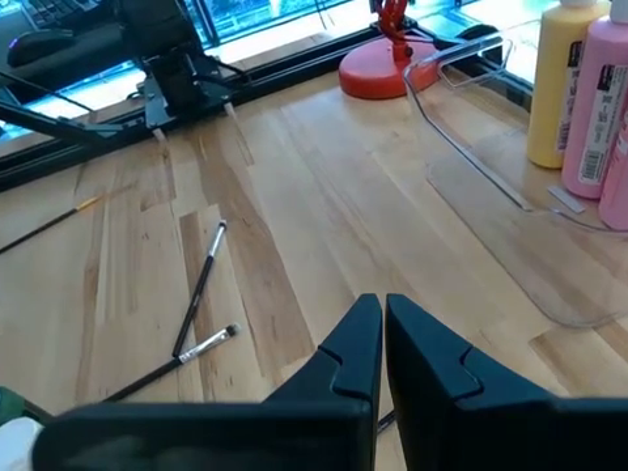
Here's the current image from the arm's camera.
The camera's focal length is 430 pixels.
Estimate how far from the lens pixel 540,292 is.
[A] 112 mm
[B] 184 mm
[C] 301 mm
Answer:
[C] 301 mm
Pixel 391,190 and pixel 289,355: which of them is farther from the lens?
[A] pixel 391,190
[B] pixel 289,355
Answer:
[A] pixel 391,190
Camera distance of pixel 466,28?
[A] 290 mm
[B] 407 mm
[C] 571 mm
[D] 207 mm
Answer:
[C] 571 mm
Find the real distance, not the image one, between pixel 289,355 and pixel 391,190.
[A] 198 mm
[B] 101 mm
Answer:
[A] 198 mm
